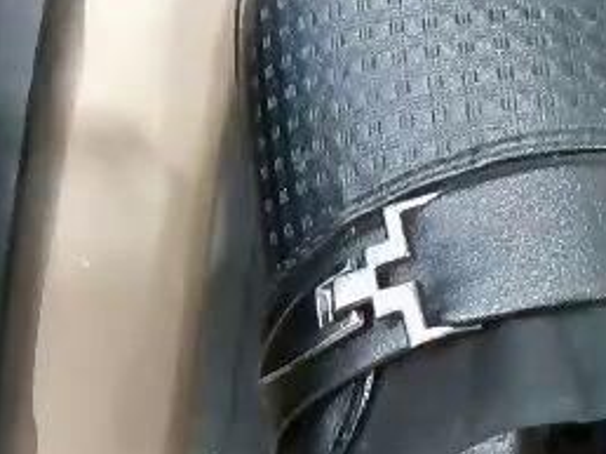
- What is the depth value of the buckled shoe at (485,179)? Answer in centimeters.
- about 13 centimeters
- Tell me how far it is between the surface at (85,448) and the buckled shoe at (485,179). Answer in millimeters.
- about 195 millimeters
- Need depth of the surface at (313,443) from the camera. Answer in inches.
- about 5 inches
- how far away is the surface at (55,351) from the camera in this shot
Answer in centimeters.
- about 28 centimeters
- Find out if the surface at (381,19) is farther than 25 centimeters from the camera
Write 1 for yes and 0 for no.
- 0
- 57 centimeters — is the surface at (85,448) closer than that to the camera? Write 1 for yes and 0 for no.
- 1
